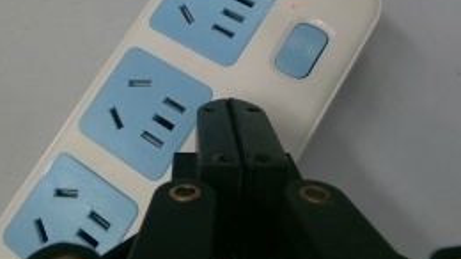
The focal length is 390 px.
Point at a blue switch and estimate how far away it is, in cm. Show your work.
Pixel: (305, 41)
Endpoints: (285, 41), (316, 59)
Size in the image = √((316 − 285)² + (59 − 41)²) = 36 px
Physical size ≈ 1.1 cm
Depth = focal length × physical size / size in the image = 390 × 1.1 / 36 = 11.9 cm
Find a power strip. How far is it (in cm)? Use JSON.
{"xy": [254, 25], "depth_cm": 12.5}
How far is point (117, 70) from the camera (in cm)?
12.9
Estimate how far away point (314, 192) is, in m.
0.069
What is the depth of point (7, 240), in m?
0.121
